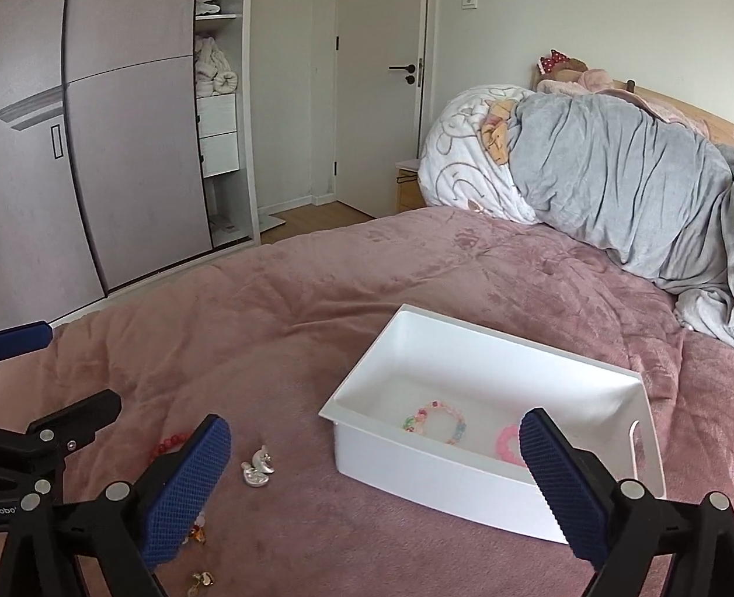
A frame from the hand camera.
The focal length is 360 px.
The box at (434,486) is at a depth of 0.257 metres.
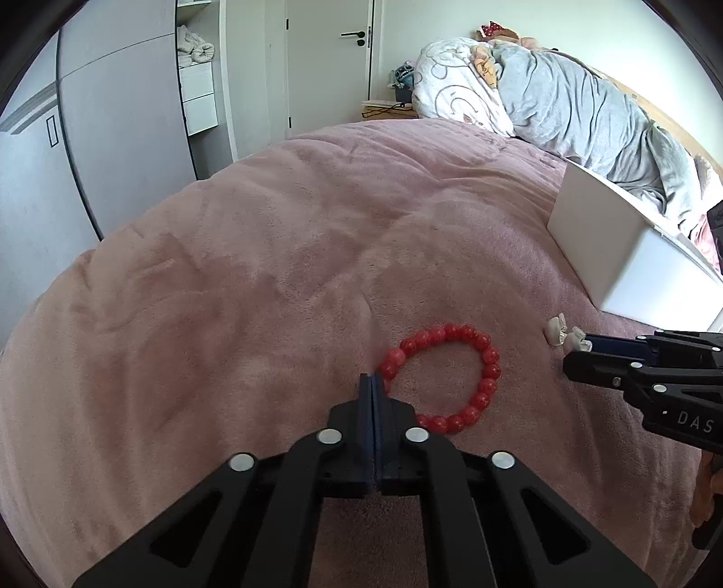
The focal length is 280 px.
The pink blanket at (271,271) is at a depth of 0.174 metres.
